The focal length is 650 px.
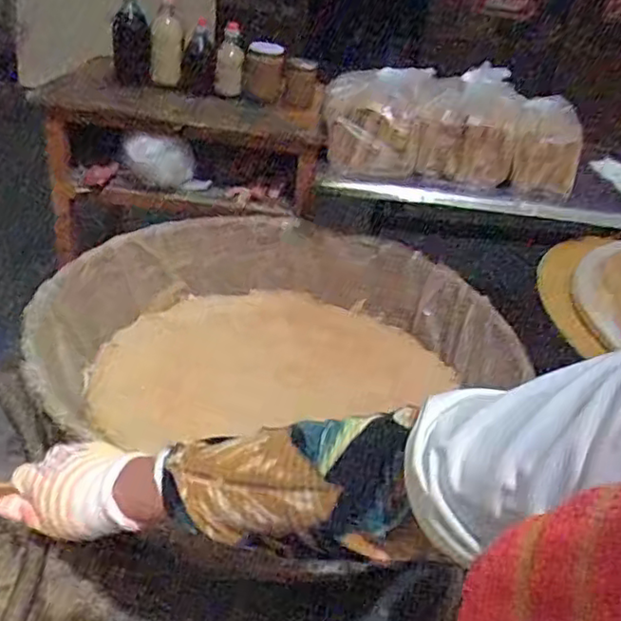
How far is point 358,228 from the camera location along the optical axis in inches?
48.17

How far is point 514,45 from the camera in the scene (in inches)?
49.93

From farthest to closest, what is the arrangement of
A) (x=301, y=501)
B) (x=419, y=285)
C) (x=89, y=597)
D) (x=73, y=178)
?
1. (x=73, y=178)
2. (x=419, y=285)
3. (x=89, y=597)
4. (x=301, y=501)

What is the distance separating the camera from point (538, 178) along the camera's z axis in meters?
1.150

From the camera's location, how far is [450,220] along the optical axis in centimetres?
117.8

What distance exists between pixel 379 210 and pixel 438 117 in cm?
18.9

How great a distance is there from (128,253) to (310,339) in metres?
0.375

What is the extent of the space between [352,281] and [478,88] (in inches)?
16.37

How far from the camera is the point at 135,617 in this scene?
3.479 feet

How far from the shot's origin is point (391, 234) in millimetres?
1217

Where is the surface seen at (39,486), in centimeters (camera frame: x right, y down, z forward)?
(-22.1, 14.4, 53.3)

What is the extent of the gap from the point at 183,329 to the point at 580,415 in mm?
908

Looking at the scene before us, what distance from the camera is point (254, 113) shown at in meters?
1.268

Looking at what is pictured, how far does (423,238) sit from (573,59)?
42.1 cm

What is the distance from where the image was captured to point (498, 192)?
1151 mm

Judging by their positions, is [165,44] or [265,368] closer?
[265,368]

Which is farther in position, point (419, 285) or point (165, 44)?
point (165, 44)

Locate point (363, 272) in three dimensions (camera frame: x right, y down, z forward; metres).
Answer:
(0.102, -0.072, 1.262)

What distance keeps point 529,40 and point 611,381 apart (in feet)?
3.560

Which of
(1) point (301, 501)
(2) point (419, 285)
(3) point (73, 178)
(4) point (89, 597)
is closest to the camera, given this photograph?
(1) point (301, 501)

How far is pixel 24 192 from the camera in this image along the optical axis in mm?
1462

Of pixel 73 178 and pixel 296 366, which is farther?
pixel 73 178

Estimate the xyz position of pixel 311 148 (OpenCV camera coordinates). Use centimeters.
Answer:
(0.3, -31.0, 125.1)
